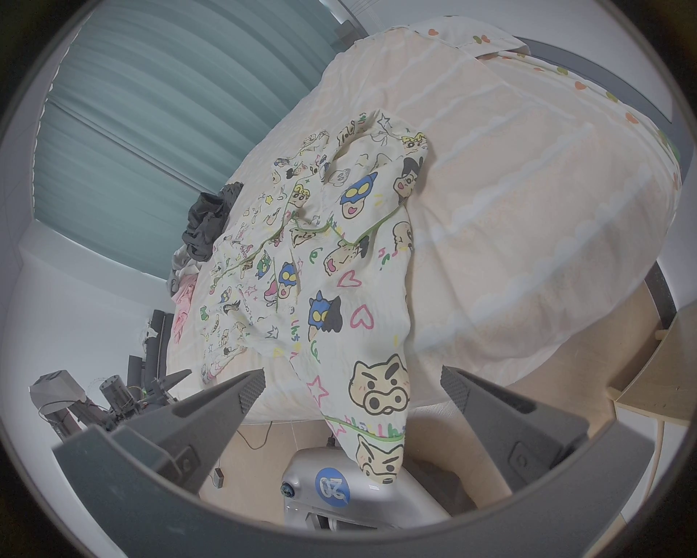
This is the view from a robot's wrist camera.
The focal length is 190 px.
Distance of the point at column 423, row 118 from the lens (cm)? 20.4 centimeters
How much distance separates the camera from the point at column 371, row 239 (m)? 0.180 meters
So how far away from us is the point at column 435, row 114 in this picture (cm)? 19.3 centimeters
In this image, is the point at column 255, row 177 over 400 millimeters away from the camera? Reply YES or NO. YES
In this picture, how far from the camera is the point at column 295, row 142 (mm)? 470 millimeters
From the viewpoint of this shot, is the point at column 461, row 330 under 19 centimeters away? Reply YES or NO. YES
